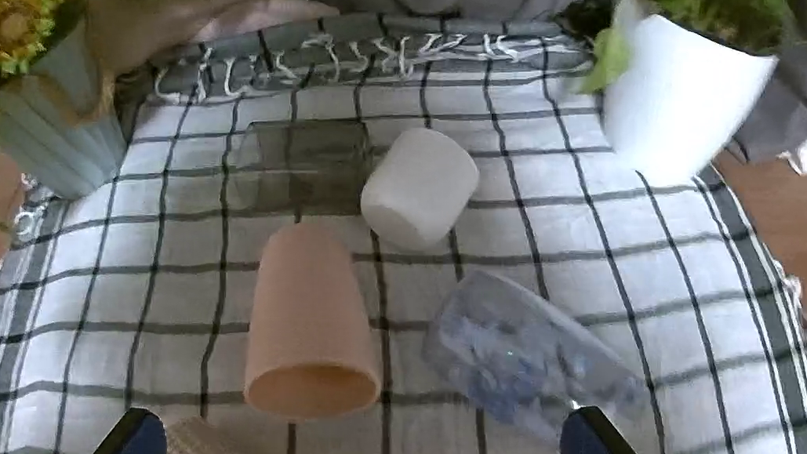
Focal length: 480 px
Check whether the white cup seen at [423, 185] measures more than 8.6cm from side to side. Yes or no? no
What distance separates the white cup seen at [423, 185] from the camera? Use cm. approx. 31cm
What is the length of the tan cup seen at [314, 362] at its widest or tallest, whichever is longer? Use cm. approx. 12cm
